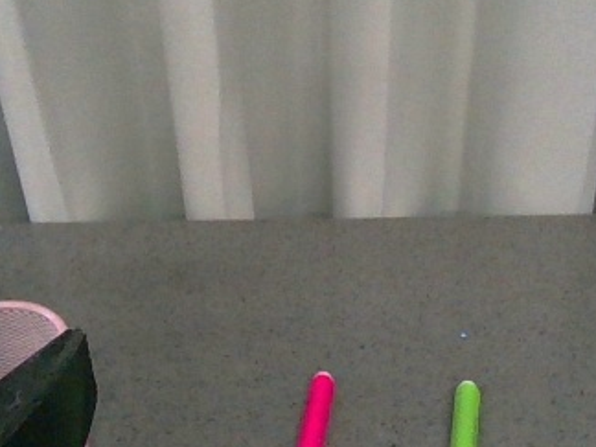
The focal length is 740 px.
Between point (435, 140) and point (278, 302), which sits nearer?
point (278, 302)

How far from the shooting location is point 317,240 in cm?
65.0

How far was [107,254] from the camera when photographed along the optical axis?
2.100 ft

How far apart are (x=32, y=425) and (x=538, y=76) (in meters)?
0.59

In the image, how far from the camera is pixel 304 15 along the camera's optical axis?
2.055ft

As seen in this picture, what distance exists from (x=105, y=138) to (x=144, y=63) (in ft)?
0.26

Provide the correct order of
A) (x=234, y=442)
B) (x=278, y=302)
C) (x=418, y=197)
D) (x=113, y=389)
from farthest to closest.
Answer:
1. (x=418, y=197)
2. (x=278, y=302)
3. (x=113, y=389)
4. (x=234, y=442)

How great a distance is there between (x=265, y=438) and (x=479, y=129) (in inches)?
14.03

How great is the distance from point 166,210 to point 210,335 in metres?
0.23

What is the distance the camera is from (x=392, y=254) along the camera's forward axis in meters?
0.63

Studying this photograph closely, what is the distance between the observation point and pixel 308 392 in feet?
1.62

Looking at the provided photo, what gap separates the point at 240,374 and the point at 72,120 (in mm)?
283

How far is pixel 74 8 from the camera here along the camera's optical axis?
0.60 metres

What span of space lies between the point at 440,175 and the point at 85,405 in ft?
2.05

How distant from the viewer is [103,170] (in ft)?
2.26

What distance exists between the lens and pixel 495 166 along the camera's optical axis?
675mm

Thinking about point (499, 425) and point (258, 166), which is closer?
point (499, 425)

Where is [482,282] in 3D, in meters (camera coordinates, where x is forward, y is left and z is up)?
(0.589, -0.149, -0.047)

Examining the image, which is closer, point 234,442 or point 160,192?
point 234,442

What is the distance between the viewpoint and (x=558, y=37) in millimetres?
585

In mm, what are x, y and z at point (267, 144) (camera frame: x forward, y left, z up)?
(672, 28, 73)

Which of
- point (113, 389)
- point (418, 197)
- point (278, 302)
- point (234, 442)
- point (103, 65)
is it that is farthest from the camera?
point (418, 197)

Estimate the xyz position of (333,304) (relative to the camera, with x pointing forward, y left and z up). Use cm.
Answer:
(57.0, -2.8, -6.2)
